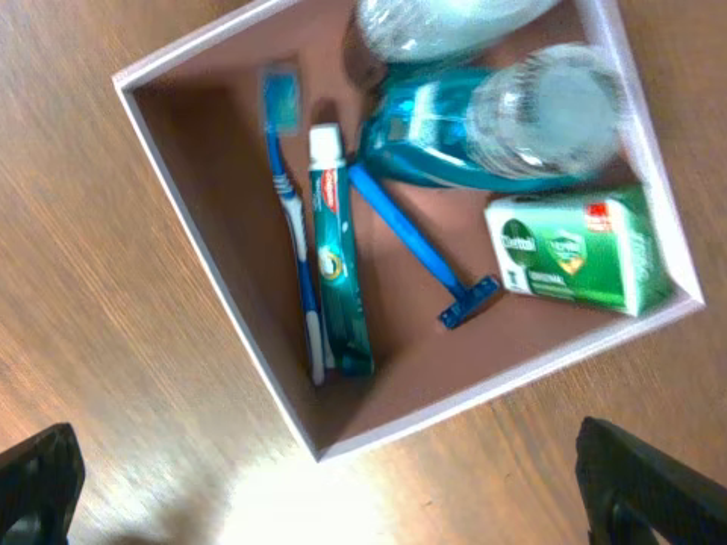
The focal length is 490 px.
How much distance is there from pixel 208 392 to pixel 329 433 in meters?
0.106

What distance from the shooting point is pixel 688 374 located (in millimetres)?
344

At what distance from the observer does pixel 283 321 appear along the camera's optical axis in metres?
0.305

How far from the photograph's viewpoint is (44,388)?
30.3cm

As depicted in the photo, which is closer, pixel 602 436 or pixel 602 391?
pixel 602 436

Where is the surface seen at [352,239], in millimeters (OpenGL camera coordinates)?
(-7, 19, -286)

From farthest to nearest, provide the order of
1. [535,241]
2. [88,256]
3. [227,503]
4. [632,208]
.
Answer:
[227,503]
[88,256]
[535,241]
[632,208]

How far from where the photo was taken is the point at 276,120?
0.281 meters

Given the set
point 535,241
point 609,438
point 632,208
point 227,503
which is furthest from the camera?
point 227,503

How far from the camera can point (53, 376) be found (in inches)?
11.89

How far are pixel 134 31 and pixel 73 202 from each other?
0.107 meters

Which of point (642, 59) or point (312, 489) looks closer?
point (642, 59)

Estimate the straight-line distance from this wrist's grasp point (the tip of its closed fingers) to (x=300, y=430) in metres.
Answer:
0.140

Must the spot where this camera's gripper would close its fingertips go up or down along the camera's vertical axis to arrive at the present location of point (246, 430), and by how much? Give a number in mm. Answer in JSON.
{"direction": "down", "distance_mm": 71}

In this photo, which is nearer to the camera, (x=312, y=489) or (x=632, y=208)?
(x=632, y=208)

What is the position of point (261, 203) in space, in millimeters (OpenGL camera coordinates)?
(-62, 41, -291)

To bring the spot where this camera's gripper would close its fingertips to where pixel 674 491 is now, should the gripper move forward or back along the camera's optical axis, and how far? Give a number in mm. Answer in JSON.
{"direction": "back", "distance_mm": 20}

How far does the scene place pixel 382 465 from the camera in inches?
13.23

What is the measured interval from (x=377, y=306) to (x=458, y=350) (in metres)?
0.057

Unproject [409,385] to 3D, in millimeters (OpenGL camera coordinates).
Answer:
(24, -60, -266)

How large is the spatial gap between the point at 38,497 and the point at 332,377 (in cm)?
23.7

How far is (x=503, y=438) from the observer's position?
0.340 m

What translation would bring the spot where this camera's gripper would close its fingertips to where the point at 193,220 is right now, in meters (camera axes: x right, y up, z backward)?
(-0.064, 0.057, -0.111)

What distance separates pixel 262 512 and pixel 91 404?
0.137m

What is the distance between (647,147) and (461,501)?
0.253 metres

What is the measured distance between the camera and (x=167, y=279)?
29.8 cm

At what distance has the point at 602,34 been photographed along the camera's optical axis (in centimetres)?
21.0
